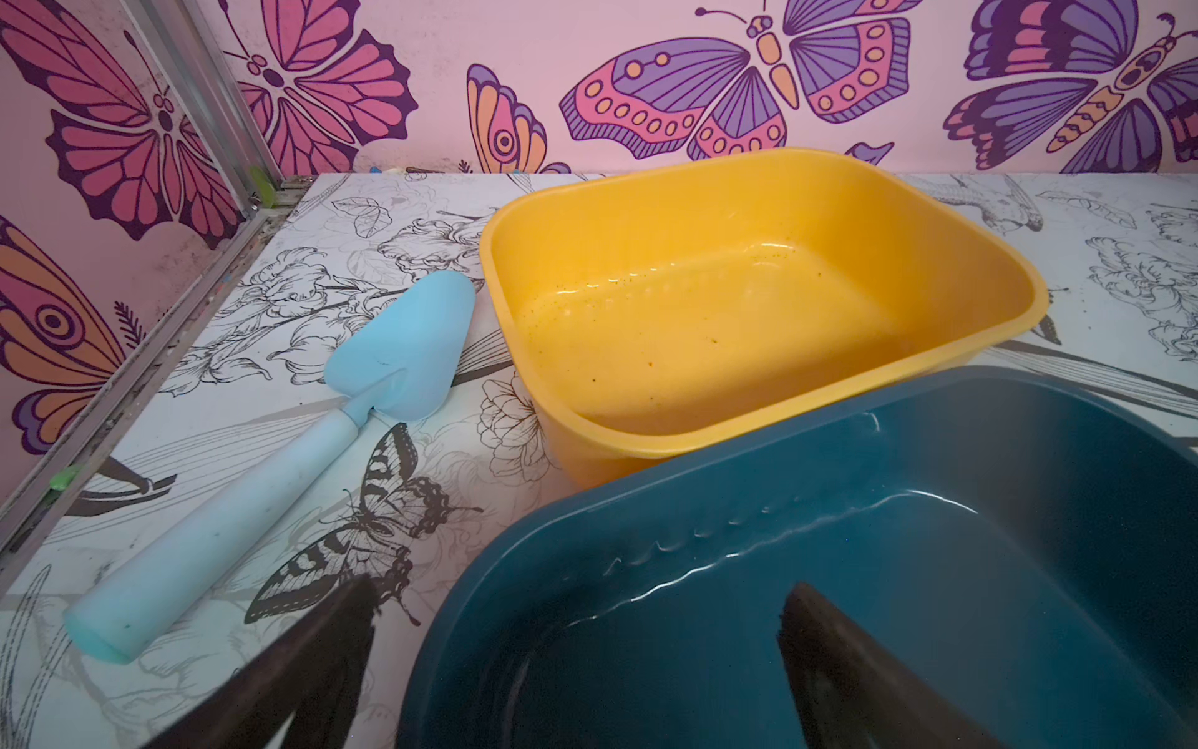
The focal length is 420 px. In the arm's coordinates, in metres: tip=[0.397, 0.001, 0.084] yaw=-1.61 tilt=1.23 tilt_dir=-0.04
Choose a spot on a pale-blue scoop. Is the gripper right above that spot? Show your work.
Pale-blue scoop: pixel (292, 454)
Going straight down, the gripper lands at: (578, 674)
Error right in the picture ≈ -0.125 m
Error up in the picture ≈ 0.071 m
Picture right, in the arm's axes = (cos(yaw), sin(yaw)) = (cos(-1.61), sin(-1.61)) = (-0.039, -0.999)
Picture up, in the arm's axes = (-sin(yaw), cos(yaw)) = (0.999, -0.039)
Move = error right · picture right + error up · picture up = -0.125 · (-0.039, -0.999) + 0.071 · (0.999, -0.039) = (0.076, 0.122) m
New position = tip + move = (0.397, 0.001) + (0.076, 0.122) = (0.473, 0.123) m
Distance to move = √(0.076² + 0.122²) = 0.144 m
Lined up (within 0.02 m)? 0.144 ≥ 0.02, so no
